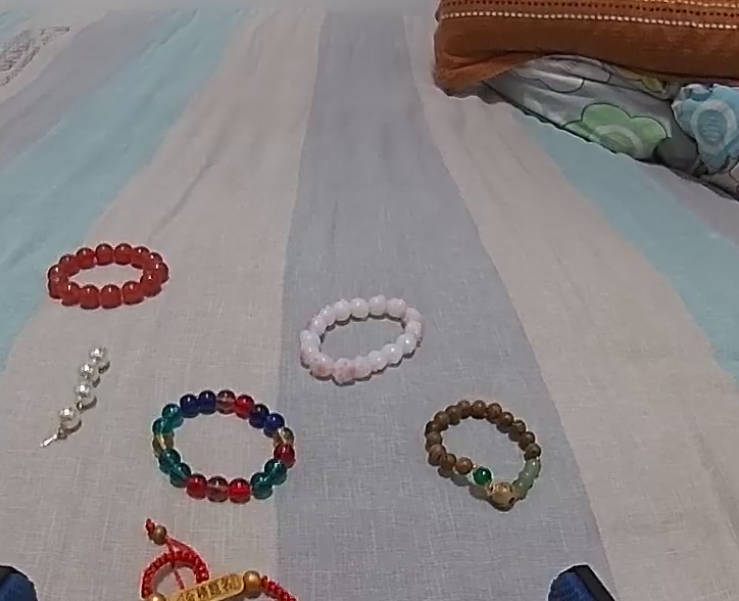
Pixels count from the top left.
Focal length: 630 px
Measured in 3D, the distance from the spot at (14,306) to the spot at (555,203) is 48 centimeters.
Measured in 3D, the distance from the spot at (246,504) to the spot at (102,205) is 32 centimeters.
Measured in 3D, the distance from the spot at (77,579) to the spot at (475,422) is 20 centimeters.
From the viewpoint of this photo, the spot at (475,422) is 31 centimeters away.
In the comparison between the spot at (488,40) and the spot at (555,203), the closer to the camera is the spot at (555,203).
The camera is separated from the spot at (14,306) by 34 centimeters.
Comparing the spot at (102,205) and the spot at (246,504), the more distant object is the spot at (102,205).
